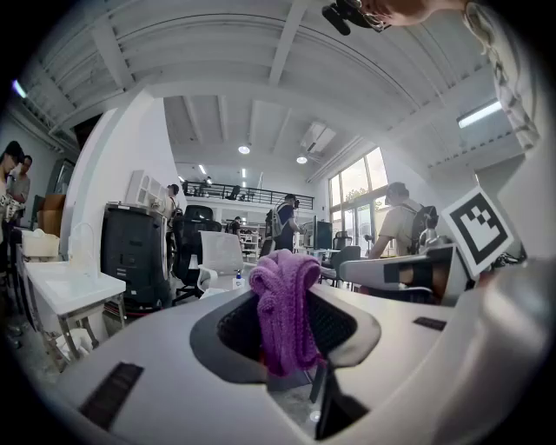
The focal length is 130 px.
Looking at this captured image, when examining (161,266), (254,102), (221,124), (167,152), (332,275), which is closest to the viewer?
(161,266)

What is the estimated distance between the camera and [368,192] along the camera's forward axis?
14.005 feet

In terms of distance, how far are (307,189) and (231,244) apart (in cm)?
675.1

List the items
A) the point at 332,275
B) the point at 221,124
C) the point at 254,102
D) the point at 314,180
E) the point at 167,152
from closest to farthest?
the point at 332,275
the point at 167,152
the point at 254,102
the point at 221,124
the point at 314,180

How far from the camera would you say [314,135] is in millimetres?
4663

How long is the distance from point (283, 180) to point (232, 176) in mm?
2841

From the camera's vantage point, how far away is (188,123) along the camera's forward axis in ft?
13.73

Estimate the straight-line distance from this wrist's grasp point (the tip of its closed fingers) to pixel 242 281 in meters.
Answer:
0.78

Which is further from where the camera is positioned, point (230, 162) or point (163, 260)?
point (230, 162)

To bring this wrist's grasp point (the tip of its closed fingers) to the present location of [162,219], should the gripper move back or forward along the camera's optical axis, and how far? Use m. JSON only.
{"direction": "forward", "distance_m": 1.069}

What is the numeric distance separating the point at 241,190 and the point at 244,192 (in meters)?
0.17

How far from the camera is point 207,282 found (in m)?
1.03

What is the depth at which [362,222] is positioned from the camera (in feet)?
14.83

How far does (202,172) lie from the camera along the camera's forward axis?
620.4 cm

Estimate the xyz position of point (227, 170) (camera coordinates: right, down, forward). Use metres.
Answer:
(-2.820, -2.728, 6.497)

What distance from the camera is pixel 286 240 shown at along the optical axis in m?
1.96

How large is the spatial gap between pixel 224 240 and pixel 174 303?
96.3 centimetres

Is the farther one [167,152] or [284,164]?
[284,164]

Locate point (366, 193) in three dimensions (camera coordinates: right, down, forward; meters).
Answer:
(3.262, -1.071, 4.396)

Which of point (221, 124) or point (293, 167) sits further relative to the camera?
point (293, 167)

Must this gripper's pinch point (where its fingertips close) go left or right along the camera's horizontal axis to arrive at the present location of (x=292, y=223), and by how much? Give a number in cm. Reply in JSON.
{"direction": "right", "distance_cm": 18.5}

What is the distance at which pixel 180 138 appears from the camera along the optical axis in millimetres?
4732

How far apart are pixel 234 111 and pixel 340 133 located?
455.1 cm

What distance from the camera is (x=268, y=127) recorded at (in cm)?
511.0

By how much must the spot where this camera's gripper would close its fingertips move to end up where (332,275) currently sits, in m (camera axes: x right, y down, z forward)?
(0.705, 0.688, 1.535)

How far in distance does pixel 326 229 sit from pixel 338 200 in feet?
14.72

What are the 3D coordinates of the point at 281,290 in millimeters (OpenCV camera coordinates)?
(1, 45, 80)
